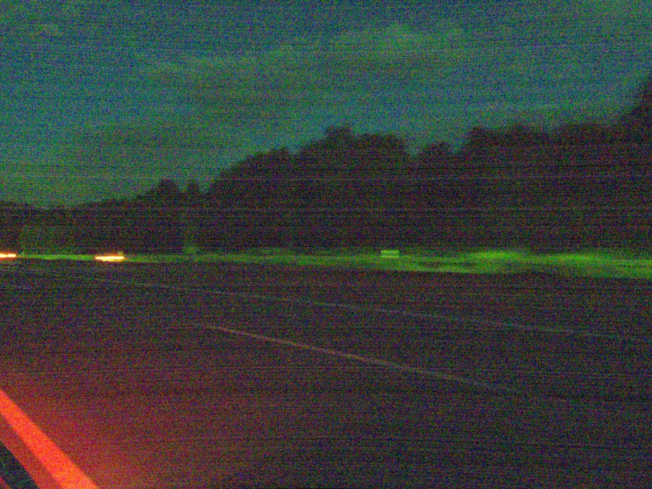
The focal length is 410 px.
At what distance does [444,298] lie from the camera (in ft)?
32.2

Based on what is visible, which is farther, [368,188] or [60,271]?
[368,188]

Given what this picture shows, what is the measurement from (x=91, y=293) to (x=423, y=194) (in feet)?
177

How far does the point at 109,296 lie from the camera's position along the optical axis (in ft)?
42.0

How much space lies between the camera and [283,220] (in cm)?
6904

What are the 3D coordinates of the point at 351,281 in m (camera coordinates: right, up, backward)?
(0.74, -1.04, -11.75)

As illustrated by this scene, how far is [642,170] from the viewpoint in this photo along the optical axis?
133 feet

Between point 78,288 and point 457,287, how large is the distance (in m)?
14.6

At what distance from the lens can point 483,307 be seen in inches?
359

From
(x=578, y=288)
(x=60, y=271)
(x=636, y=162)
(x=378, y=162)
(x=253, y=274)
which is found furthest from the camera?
(x=378, y=162)

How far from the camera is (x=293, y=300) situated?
1124 cm

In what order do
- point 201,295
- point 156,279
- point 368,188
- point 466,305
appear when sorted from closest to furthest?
point 466,305, point 201,295, point 156,279, point 368,188

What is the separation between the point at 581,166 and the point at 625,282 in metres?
42.5

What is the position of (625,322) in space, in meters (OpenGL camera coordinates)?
(5.39, -1.37, -7.51)

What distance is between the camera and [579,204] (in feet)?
127

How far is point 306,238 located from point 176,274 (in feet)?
195

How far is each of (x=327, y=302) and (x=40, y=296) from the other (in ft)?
33.3

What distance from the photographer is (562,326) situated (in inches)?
294

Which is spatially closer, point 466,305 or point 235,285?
point 466,305

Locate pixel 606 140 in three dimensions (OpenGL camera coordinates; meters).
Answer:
(28.61, 10.30, -42.39)

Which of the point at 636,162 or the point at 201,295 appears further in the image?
the point at 636,162

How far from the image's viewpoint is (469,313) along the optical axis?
8955 mm

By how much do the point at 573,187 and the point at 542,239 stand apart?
13.7 m
